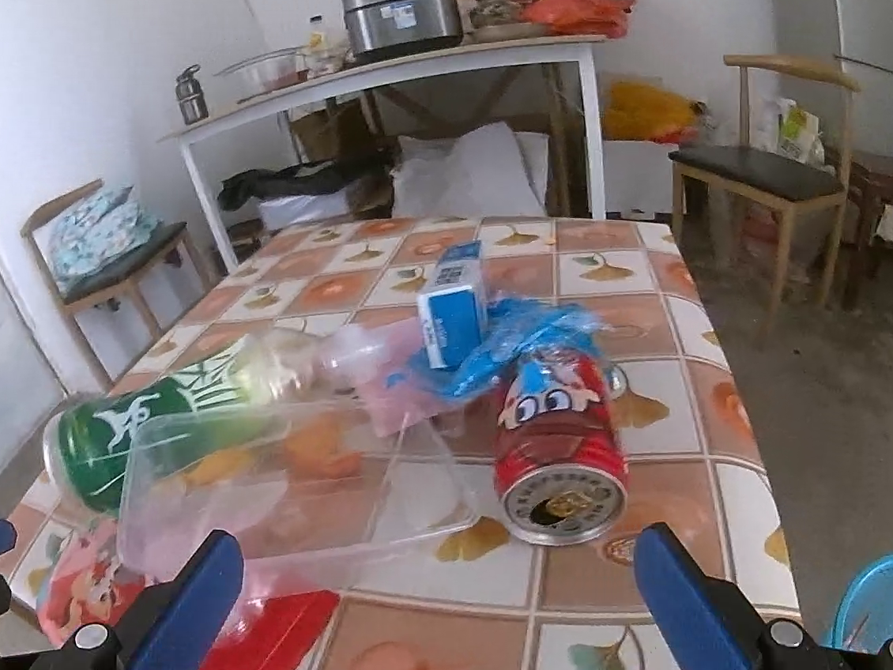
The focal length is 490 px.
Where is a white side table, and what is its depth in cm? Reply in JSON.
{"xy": [401, 76], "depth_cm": 90.0}
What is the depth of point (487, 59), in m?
0.822
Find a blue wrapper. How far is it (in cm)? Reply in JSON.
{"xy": [520, 344], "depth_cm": 25.5}
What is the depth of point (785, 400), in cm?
87.3
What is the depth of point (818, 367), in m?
0.917
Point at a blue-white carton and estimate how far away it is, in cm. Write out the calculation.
Location: (453, 305)
Endpoints: (418, 309), (486, 303)
Span in pixels = √((486 − 418)² + (309 − 303)²) = 68 px
True span ≈ 4.0 cm
Distance = focal length × true span / span in pixels = 490 × 4.0 / 68 = 28.8 cm
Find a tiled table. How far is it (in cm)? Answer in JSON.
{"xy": [599, 668], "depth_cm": 18.0}
